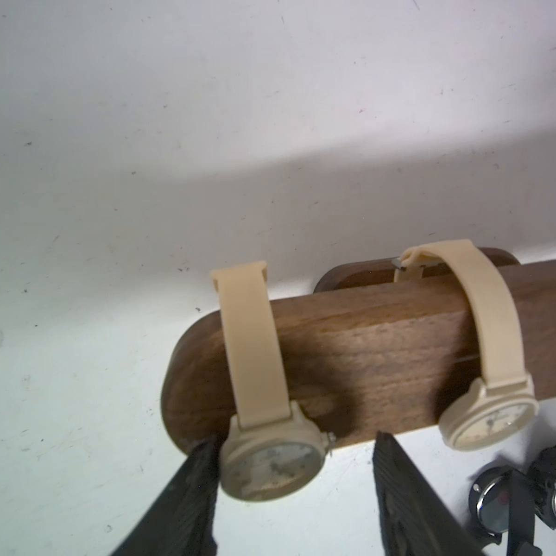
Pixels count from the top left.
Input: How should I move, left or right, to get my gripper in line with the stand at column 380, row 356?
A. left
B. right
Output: B.
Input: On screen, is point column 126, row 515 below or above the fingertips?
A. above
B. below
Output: B.
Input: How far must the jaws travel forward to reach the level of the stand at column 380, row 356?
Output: 1.2 centimetres
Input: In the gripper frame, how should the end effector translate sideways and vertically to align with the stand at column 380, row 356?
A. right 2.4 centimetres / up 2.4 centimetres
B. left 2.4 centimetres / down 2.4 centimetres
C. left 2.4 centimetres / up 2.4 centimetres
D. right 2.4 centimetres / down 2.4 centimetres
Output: A.
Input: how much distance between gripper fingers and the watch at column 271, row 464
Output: 1.4 centimetres
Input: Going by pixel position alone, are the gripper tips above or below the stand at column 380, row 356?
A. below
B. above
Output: A.
